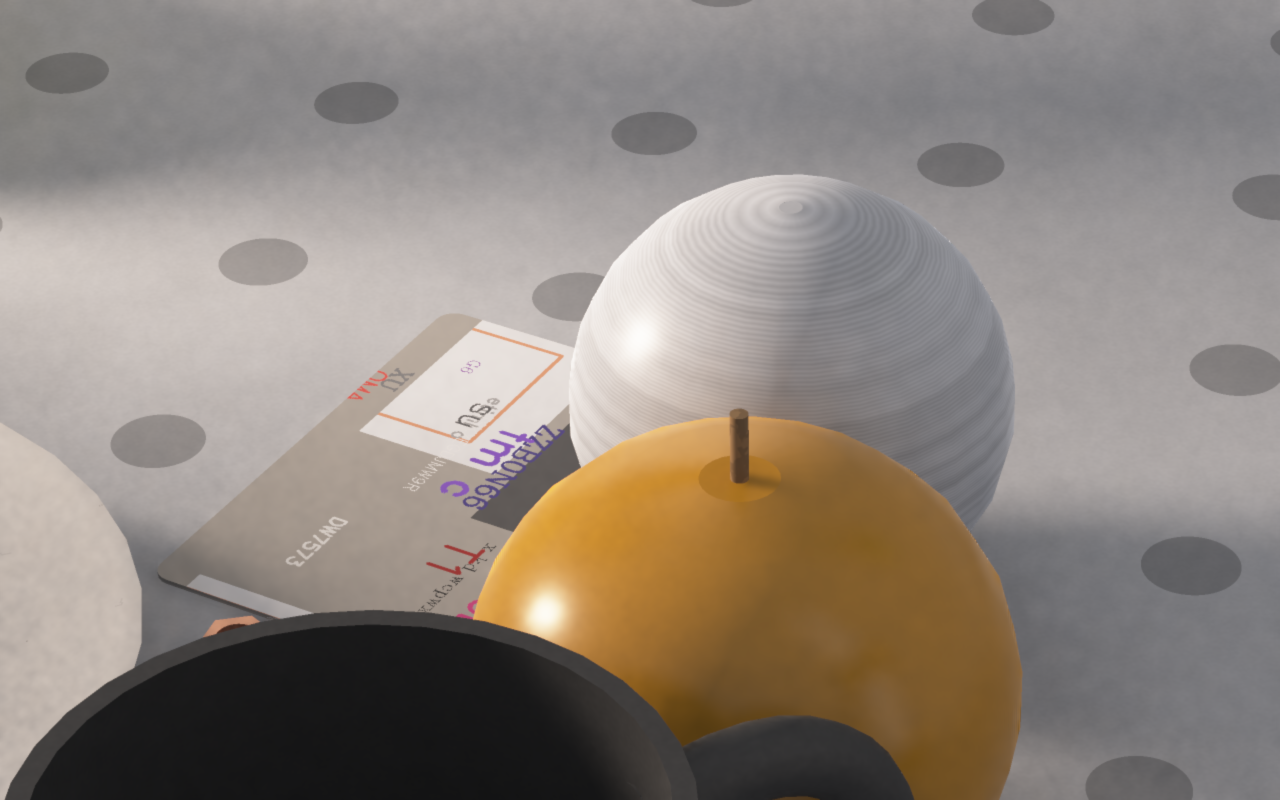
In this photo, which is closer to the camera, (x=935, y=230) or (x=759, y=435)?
(x=759, y=435)

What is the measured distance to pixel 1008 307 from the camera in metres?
0.736

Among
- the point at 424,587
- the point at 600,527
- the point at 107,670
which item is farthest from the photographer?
the point at 424,587

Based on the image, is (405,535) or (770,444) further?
(405,535)

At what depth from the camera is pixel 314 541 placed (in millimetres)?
683

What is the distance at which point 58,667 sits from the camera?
25.01 inches

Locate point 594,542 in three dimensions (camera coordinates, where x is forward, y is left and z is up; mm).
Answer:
(571, 6, -19)

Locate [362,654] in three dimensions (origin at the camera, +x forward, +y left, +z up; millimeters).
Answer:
(540, 34, -31)

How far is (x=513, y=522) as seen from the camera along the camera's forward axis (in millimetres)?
686

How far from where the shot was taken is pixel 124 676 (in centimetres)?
53.0

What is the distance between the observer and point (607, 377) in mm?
636

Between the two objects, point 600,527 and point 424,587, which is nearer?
point 600,527

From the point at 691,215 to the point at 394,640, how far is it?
0.406 feet

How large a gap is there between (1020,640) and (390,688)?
0.478 feet

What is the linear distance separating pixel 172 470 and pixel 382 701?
6.51 inches

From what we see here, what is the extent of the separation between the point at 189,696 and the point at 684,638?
0.065 metres

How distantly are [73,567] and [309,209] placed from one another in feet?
0.430

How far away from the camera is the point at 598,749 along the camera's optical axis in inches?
20.92

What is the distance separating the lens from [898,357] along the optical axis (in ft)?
2.049

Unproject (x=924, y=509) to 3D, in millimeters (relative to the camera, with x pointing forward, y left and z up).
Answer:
(579, -38, -14)

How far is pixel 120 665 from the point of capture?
2.063 feet

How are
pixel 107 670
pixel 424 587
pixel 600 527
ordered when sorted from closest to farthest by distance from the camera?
1. pixel 600 527
2. pixel 107 670
3. pixel 424 587

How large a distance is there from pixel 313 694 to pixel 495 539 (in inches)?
5.57
